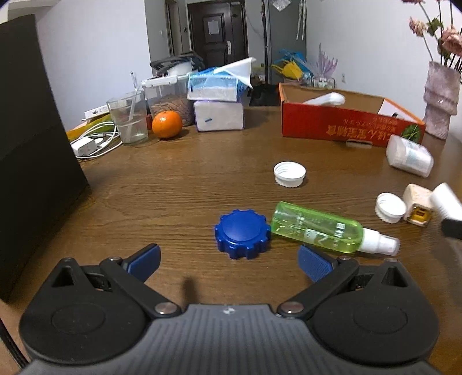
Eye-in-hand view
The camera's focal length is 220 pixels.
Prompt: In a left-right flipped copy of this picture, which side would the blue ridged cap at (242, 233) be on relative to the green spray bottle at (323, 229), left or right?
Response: right

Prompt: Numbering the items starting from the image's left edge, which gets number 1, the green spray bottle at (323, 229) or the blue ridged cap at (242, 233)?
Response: the blue ridged cap

